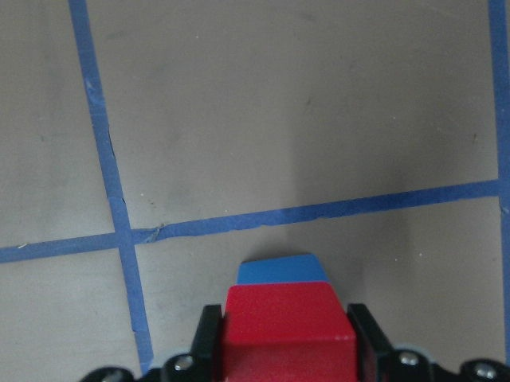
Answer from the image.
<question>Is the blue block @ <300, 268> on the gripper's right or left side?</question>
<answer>right</answer>
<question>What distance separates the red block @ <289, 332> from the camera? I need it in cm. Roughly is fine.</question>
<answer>14 cm</answer>
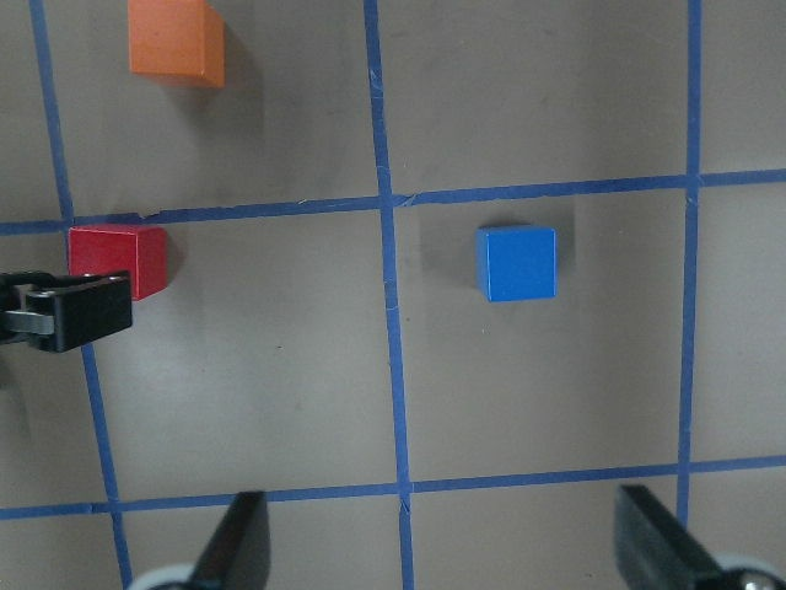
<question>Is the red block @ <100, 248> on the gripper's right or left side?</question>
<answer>left</answer>
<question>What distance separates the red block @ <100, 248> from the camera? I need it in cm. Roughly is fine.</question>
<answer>39 cm</answer>
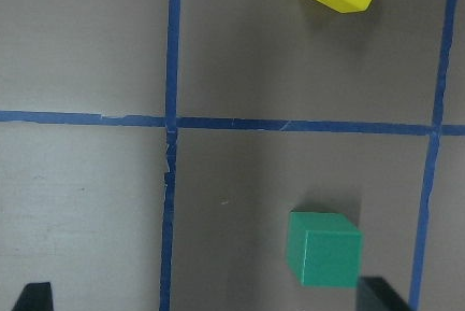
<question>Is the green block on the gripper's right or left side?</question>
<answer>right</answer>
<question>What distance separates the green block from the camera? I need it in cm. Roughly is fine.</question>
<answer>42 cm</answer>
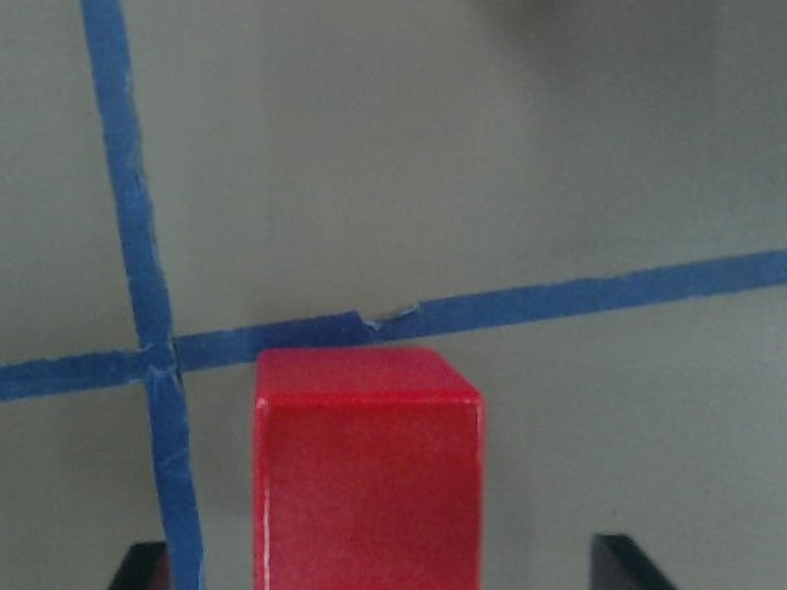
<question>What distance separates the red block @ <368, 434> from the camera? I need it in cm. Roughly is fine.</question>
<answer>15 cm</answer>
